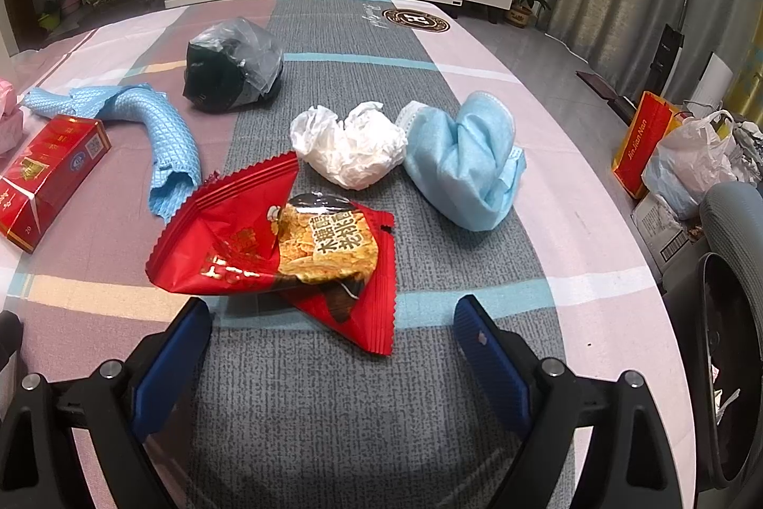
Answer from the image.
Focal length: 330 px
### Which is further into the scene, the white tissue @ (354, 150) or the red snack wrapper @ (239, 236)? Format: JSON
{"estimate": "white tissue"}

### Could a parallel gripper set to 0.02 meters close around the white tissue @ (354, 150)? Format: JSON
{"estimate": false}

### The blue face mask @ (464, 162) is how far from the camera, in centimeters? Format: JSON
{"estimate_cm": 11.2}

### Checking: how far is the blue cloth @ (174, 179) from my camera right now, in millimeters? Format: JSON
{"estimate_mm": 147}

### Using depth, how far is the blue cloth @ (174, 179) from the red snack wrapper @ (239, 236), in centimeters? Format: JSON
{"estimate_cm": 7.0}

